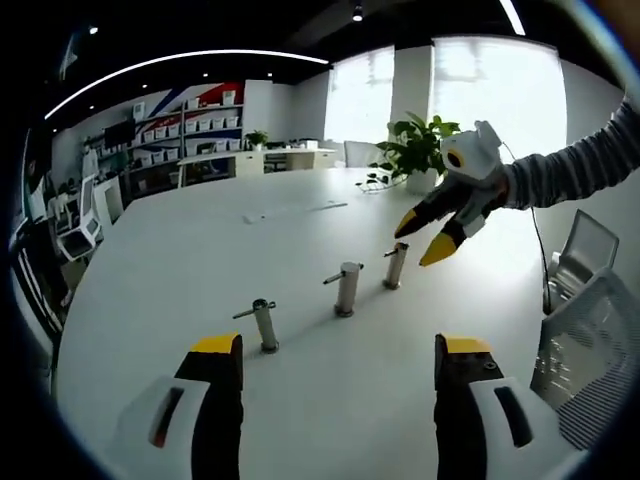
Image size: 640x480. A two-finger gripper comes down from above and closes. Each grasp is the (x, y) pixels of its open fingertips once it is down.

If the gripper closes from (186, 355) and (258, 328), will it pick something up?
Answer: No

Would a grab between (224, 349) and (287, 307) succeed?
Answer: Yes

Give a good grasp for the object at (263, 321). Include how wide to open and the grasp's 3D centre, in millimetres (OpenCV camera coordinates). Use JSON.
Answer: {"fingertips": [[221, 342], [294, 316]], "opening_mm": 75, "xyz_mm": [-68, 77, 173]}

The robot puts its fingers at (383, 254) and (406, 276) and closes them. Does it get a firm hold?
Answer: Yes

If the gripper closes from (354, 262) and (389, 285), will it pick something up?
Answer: No

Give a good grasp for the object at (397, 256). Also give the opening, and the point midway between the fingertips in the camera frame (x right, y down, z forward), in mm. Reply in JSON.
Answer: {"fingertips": [[383, 253], [414, 274]], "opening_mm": 61, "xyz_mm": [90, 26, 287]}

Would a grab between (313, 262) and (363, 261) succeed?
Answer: No

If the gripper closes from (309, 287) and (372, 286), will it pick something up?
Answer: Yes

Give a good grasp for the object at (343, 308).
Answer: [[307, 292], [375, 289]]

